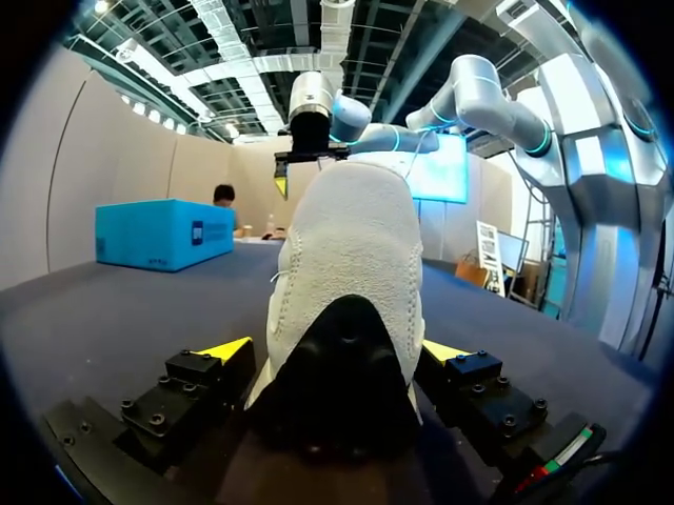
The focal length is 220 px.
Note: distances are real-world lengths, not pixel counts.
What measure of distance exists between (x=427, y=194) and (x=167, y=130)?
105.86 inches

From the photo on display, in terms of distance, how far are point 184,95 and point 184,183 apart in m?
3.476

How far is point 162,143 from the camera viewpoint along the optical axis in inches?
60.77

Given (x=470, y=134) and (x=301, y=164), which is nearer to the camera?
(x=301, y=164)

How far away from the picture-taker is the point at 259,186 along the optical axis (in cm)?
240.7

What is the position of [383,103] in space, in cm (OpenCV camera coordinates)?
(120.8, -382.3, 446.6)

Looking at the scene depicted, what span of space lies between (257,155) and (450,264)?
2.360 meters

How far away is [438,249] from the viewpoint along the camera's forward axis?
2.064m

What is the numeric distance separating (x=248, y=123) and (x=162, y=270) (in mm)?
5815

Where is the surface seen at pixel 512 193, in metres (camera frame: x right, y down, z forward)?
(2.503, -0.916, 2.311)

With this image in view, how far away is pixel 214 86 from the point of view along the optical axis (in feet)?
11.177

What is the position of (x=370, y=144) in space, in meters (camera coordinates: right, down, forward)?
(0.103, -0.333, 0.591)

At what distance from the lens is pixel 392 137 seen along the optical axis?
60.8 cm

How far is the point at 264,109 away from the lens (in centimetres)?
401.0

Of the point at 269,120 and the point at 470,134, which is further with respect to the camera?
the point at 269,120

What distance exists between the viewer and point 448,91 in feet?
1.336

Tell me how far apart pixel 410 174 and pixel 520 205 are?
75.53 inches

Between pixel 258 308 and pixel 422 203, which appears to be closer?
pixel 258 308

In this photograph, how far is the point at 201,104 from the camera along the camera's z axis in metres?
3.558

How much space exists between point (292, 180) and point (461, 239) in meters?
1.977

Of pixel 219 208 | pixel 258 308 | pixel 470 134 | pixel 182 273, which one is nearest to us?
pixel 258 308

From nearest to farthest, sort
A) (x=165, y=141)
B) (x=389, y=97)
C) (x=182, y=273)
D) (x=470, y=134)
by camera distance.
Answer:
(x=182, y=273), (x=165, y=141), (x=470, y=134), (x=389, y=97)

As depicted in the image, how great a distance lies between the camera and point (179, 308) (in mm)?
209
